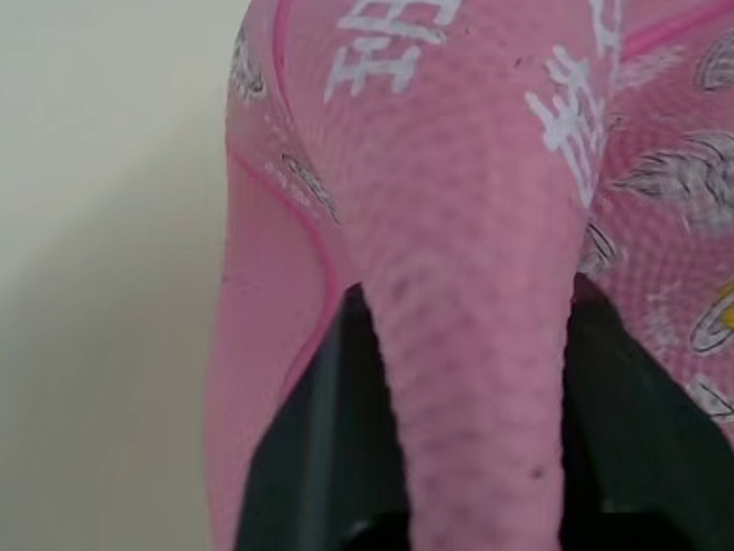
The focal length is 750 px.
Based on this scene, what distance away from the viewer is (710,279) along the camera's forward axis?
109 millimetres

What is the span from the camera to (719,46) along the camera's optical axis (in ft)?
0.387

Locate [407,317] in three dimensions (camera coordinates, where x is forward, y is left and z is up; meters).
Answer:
(0.061, -0.003, -0.003)

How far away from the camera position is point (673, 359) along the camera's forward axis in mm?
108

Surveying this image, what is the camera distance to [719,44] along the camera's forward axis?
118 mm

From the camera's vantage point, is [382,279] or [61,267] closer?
[382,279]

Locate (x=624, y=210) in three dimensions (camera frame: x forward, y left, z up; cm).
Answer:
(10.6, -3.7, 0.9)

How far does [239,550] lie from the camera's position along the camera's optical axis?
0.193 ft

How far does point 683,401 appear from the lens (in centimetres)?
6.5

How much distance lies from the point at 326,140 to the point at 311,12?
0.059ft

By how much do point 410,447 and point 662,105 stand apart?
80 mm

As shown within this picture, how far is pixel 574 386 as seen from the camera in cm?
6.5

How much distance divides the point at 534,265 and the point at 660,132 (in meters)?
0.063

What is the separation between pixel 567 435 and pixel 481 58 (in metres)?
0.033

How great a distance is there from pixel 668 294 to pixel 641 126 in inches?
1.02

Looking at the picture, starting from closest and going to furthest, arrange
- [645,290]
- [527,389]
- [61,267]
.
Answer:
[527,389], [645,290], [61,267]

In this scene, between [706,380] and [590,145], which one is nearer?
[590,145]

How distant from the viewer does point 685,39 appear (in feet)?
0.390

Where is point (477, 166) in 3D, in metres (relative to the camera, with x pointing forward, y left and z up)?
(0.061, -0.009, 0.009)

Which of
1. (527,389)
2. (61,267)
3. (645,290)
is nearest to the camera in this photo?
(527,389)

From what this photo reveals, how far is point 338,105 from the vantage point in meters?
0.071

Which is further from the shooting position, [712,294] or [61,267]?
[61,267]
